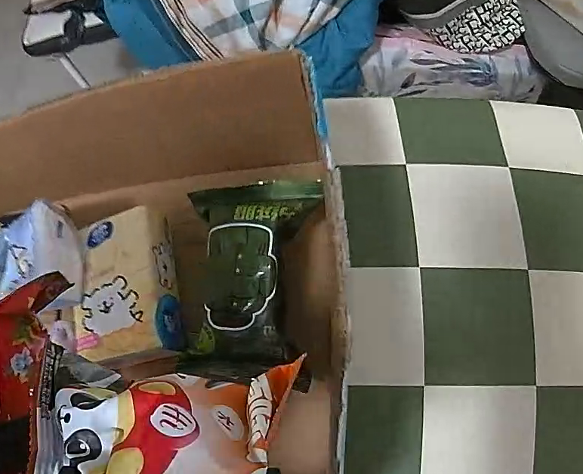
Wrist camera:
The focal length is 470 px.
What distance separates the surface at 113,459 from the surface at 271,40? 78.0 cm
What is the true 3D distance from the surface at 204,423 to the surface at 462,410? 20.8 cm
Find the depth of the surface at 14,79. 144.2 cm
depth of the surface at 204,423 10.6 cm
